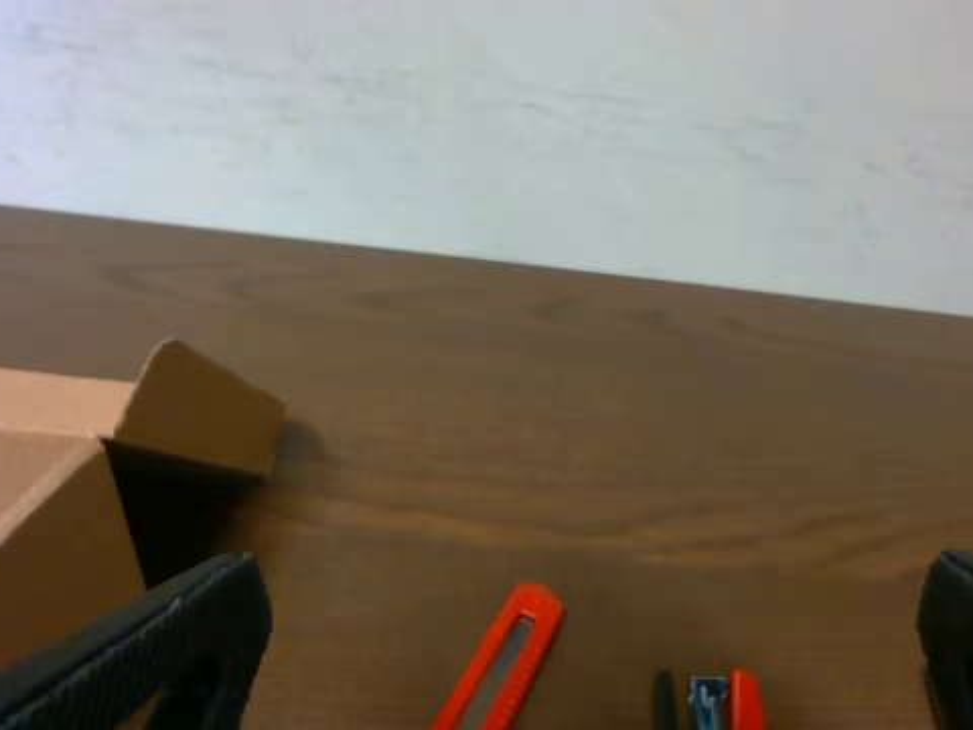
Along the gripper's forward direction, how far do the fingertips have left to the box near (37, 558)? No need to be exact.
~63 millimetres
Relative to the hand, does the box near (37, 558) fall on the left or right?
left
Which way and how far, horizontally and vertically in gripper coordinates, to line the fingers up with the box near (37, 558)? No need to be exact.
left 144 millimetres and down 48 millimetres
